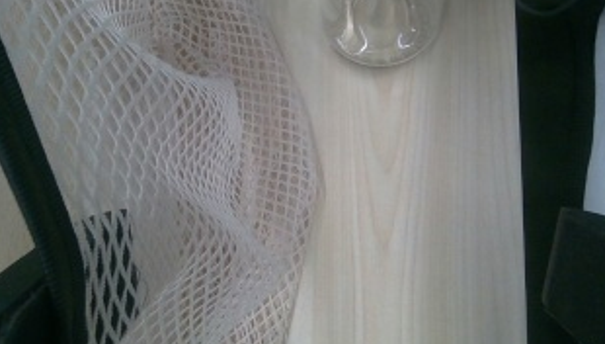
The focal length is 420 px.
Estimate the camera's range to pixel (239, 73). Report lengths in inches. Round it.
9 in
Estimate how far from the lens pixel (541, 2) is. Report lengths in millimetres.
333 mm
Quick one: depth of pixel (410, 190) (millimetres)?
223 mm
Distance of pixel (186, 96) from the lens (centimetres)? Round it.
21 cm
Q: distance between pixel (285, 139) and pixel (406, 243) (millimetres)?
83 mm
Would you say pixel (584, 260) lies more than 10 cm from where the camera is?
no
